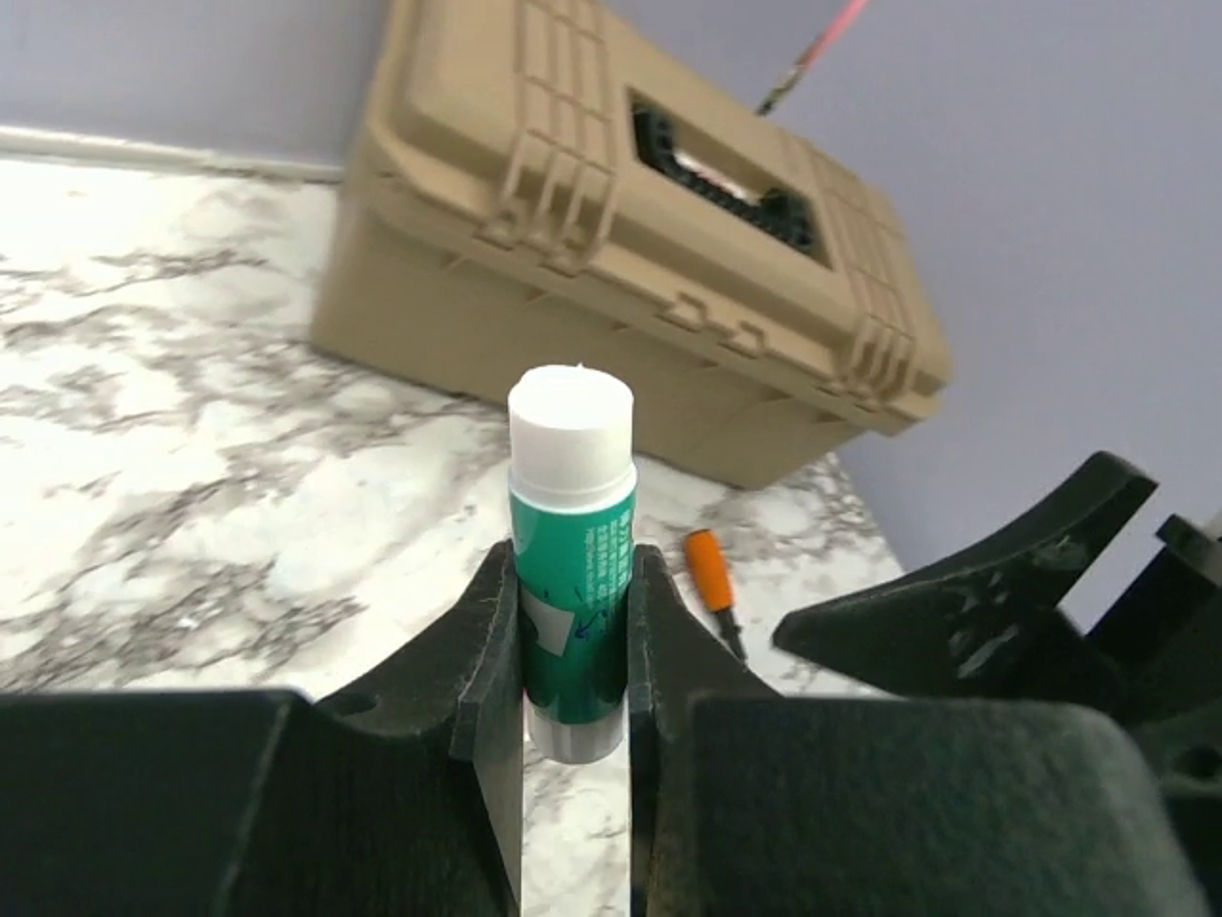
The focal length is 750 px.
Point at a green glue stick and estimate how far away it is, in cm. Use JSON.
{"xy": [569, 411], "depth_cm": 10.2}
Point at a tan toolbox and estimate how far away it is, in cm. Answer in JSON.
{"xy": [537, 218], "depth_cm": 38.6}
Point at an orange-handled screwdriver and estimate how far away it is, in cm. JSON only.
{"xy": [707, 562], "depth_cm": 59.5}
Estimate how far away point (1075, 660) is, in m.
0.229
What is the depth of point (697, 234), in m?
0.434
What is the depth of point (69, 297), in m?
0.426
